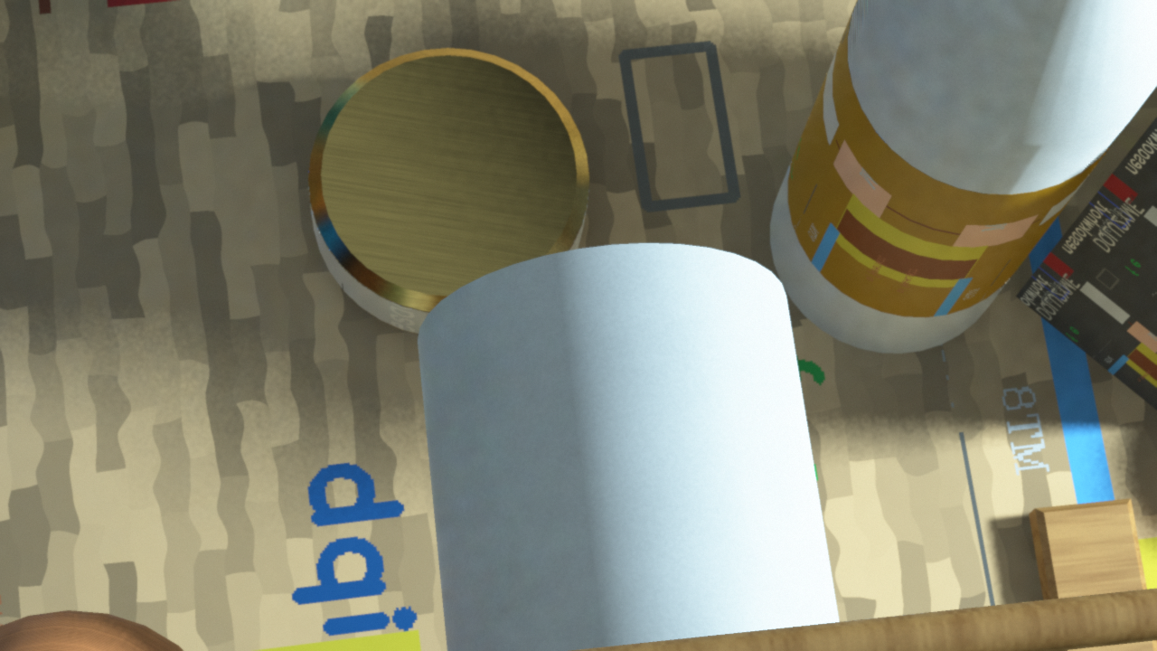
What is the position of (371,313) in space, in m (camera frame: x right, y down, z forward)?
(-0.064, -0.004, 0.755)

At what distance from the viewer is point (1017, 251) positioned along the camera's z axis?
68.6 cm

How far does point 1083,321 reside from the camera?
0.754 m

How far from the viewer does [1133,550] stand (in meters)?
0.742

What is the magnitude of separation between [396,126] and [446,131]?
0.050 ft

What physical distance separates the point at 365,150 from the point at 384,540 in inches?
4.64

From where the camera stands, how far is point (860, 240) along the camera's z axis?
0.688 metres

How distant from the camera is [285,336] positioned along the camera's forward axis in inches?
29.84

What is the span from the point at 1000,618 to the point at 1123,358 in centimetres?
36.7

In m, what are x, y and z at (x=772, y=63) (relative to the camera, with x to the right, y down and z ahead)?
(0.063, -0.085, 0.793)

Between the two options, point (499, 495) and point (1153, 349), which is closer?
point (499, 495)

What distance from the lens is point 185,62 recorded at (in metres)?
0.781

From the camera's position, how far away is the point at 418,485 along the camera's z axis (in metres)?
0.747

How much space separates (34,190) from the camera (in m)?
0.767

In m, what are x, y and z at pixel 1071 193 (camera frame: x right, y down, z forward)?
(0.131, -0.035, 0.653)

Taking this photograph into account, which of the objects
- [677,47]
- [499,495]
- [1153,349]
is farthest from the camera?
[677,47]

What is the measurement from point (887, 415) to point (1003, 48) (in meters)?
0.214

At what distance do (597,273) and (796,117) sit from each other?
0.349 metres

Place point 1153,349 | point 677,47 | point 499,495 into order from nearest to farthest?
point 499,495 → point 1153,349 → point 677,47

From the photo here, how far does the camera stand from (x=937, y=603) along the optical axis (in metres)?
0.747

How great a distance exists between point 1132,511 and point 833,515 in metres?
0.090

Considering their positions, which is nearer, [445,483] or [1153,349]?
[445,483]
